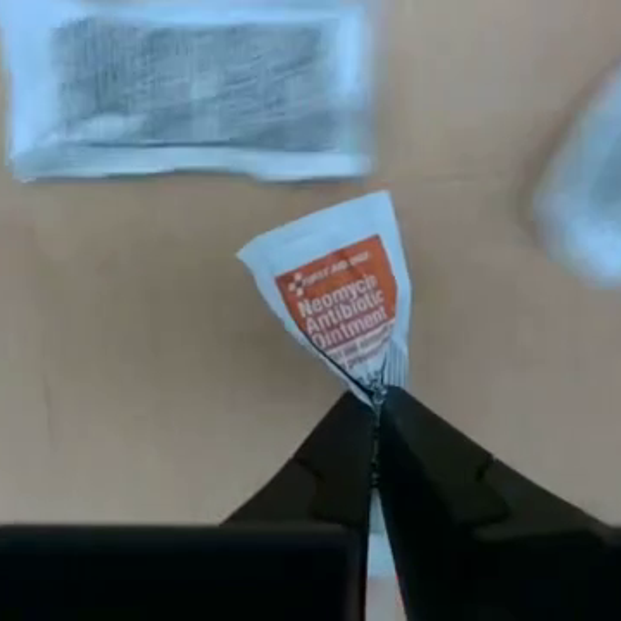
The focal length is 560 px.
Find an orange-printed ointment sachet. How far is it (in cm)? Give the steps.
Pixel: (338, 311)
Edge pixels: (288, 331), (405, 273)
Size in pixels = sqrt((405 - 288)**2 + (331 - 273)**2) = 131 px
Real size ~ 2.5 cm
Distance from the camera = focal length * real size / size in pixels = 560 * 2.5 / 131 = 10.7 cm
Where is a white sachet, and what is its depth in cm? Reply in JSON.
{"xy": [183, 87], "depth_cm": 9.6}
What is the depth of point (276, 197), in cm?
10.3
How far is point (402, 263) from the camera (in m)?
0.107
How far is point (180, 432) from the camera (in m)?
0.114
